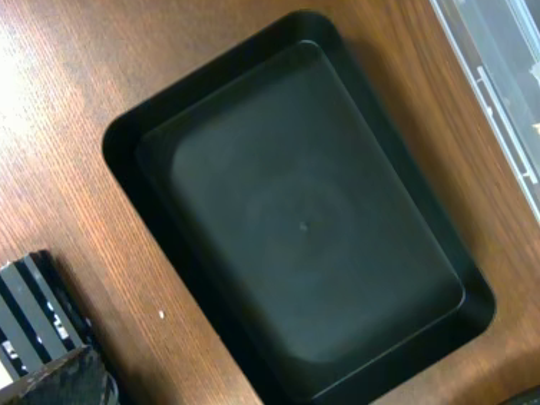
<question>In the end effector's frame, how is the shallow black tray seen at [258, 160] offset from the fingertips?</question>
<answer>left 0.059 m, down 0.056 m, forward 0.270 m</answer>
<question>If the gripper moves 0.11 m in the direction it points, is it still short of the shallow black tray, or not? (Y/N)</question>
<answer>Y</answer>
